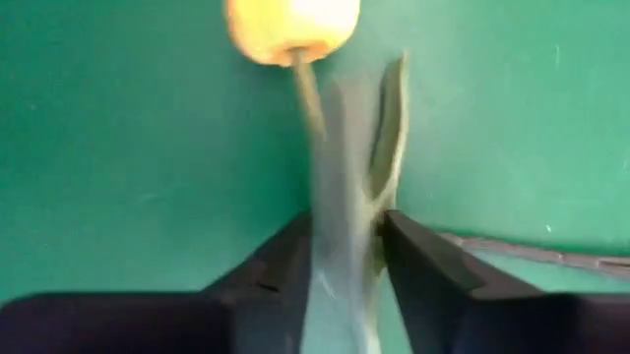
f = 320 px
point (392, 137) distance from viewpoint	9 centimeters
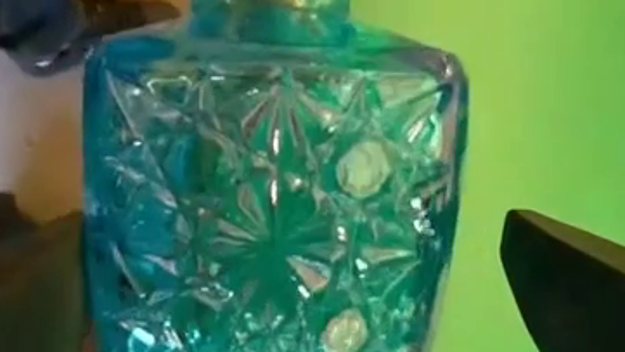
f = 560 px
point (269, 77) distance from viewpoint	8 centimeters
